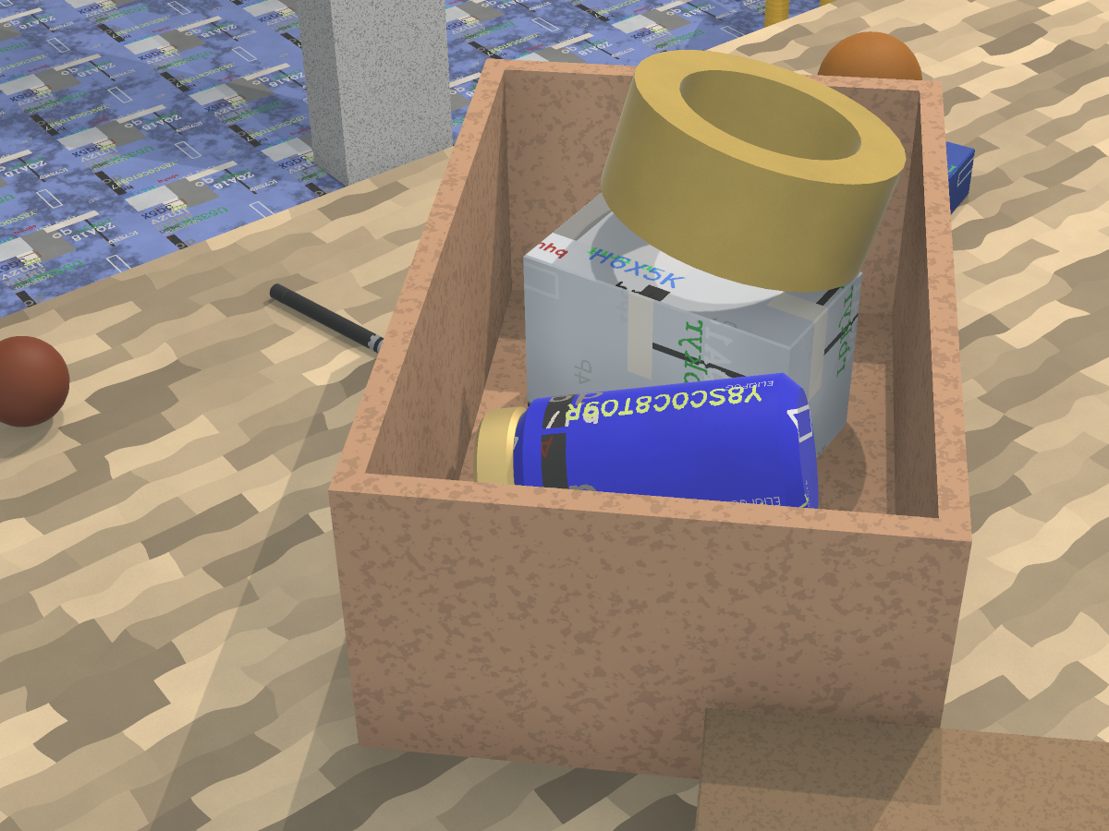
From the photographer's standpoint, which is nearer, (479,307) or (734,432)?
(734,432)

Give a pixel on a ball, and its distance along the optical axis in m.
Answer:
(30,381), 0.766 m

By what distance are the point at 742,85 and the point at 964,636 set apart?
244mm

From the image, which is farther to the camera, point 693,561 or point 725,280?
point 725,280

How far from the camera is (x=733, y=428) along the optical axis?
0.624m

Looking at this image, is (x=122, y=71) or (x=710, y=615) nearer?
(x=710, y=615)

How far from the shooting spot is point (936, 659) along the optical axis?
0.577m

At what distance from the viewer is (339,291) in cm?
87.2

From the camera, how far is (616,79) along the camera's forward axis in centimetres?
78.9

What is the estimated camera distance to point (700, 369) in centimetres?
72.1

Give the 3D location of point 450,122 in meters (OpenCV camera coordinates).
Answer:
(-0.137, -0.387, 2.370)

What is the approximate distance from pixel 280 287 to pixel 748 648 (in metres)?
0.364

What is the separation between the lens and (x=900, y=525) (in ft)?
1.807

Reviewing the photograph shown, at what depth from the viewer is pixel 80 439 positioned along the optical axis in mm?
783

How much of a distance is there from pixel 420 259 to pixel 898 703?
0.781 ft

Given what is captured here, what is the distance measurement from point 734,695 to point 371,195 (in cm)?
43.1

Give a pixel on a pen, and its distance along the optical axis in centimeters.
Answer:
(326, 317), 84.3 centimeters

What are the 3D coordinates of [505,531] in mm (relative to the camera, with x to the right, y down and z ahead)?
(-16, 37, 568)

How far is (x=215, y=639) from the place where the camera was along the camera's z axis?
68.5cm
